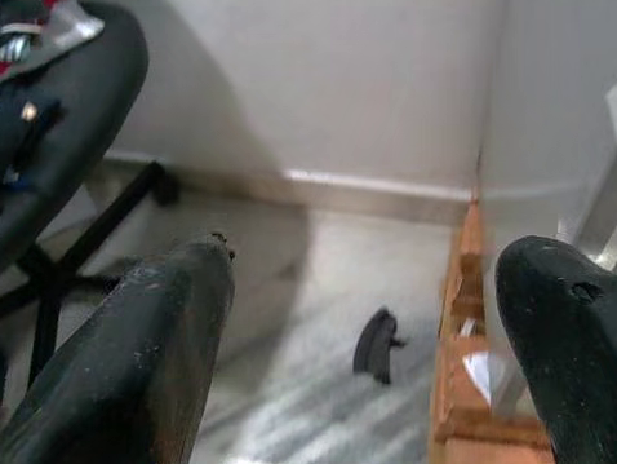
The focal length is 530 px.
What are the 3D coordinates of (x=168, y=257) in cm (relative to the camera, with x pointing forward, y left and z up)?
(8.2, 2.2, -0.4)

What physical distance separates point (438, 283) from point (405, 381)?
0.18 metres

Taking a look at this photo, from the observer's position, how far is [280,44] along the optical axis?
0.78 m

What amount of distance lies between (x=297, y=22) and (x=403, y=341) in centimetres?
52.5

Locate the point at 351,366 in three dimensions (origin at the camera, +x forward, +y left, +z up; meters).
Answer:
(0.850, -0.071, -0.220)

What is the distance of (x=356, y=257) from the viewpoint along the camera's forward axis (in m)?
0.96

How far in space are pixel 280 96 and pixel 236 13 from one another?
145 mm

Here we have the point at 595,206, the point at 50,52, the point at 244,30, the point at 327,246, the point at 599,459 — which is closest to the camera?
the point at 599,459

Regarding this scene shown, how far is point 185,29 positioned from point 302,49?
0.608 feet

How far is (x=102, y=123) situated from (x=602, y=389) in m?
0.62

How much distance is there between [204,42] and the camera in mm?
813

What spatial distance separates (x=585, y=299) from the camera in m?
0.07

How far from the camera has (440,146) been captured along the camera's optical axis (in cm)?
84.5

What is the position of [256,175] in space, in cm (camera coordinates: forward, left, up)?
(100.9, 10.0, 10.9)

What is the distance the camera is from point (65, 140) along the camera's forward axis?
0.57 meters

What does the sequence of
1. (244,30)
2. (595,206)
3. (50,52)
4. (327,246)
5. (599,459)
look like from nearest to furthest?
(599,459) → (595,206) → (50,52) → (244,30) → (327,246)

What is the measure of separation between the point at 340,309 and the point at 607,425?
851 mm

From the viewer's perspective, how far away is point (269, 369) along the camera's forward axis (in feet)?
2.84

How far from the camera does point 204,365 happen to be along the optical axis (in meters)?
0.08

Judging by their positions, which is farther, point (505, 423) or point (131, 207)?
point (131, 207)

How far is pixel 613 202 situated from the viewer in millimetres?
272

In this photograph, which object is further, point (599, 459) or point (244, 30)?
point (244, 30)

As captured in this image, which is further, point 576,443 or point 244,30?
point 244,30
